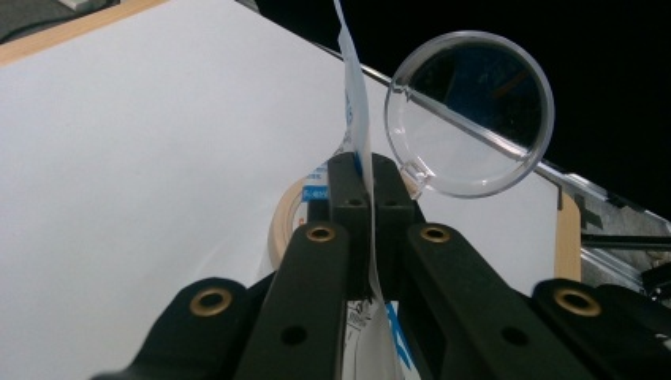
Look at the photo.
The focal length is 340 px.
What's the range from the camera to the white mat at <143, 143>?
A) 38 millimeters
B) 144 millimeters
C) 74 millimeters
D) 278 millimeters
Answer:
D)
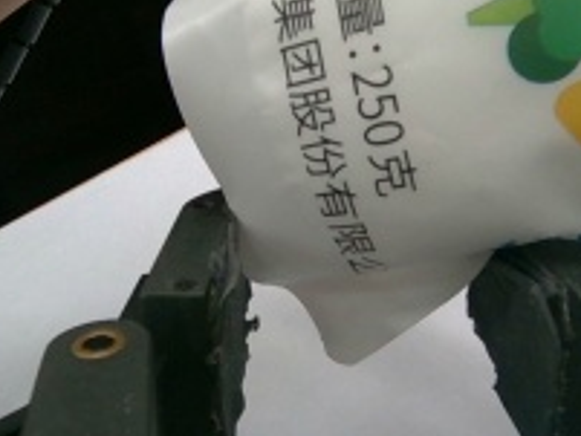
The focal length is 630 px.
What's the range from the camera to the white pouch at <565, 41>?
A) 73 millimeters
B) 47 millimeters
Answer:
A)
